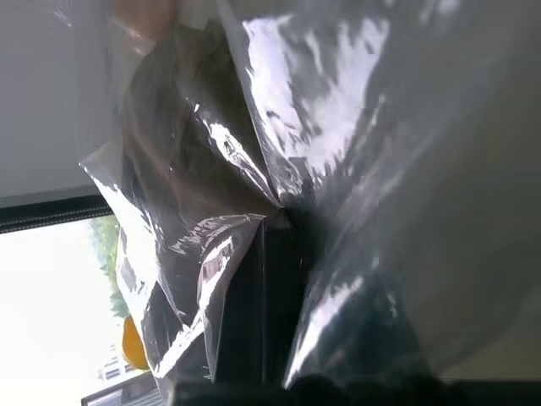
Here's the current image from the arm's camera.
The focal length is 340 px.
**Question:** From the camera, how far is the spot at pixel (412, 20)?
**Answer:** 3 inches.

**Question:** How much distance separates the camera from the spot at pixel (485, 57)?
**Answer:** 3 inches.

**Question:** What's the range from the camera to the spot at pixel (260, 250)?
**Answer:** 3 inches.

**Question:** Work out which of the spot at pixel (179, 391) and the spot at pixel (487, 120) is closer to the camera.
**Answer:** The spot at pixel (179, 391).

**Question:** Checking: how far is the spot at pixel (416, 168) from my camera right now?
**Answer:** 3 inches.

**Question:** Are the camera and the spot at pixel (505, 216) separated by more than 5 inches? Return a boolean.
**Answer:** False

